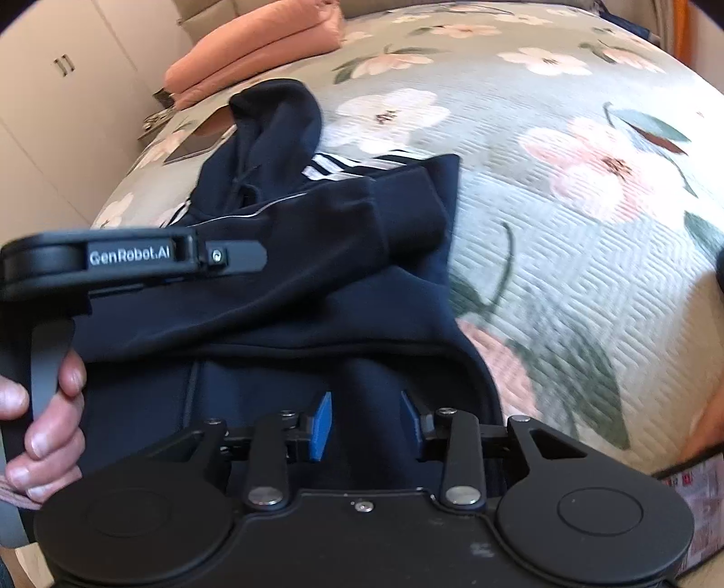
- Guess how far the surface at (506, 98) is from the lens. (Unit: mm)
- Approximately 384mm.
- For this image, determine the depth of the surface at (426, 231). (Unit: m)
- The surface at (426, 231) sits about 0.240m away.
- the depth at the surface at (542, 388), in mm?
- That's 190mm.
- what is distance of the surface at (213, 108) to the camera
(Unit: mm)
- Its depth is about 715mm.
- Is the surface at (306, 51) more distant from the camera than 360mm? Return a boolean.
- True
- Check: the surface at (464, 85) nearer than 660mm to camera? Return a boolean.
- True
